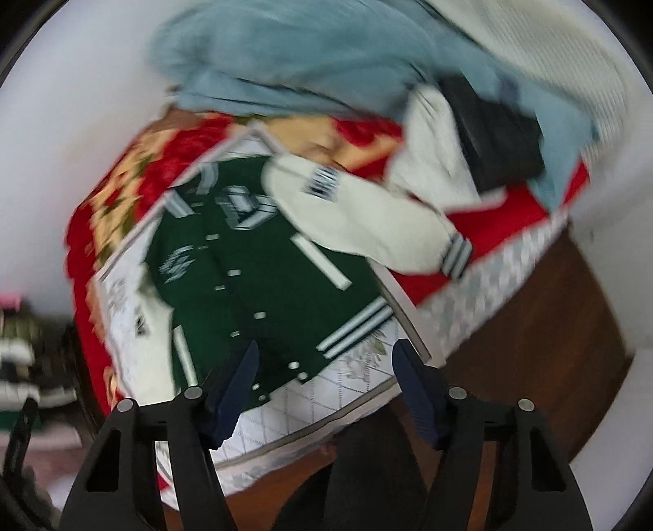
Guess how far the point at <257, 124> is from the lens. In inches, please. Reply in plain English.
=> The distance from the camera to the point at <257, 124> is 24.2 inches.
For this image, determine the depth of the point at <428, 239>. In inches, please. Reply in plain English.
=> The image puts the point at <428, 239> at a depth of 17.3 inches.
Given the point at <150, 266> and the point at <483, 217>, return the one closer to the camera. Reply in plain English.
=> For the point at <150, 266> versus the point at <483, 217>, closer to the camera is the point at <483, 217>.
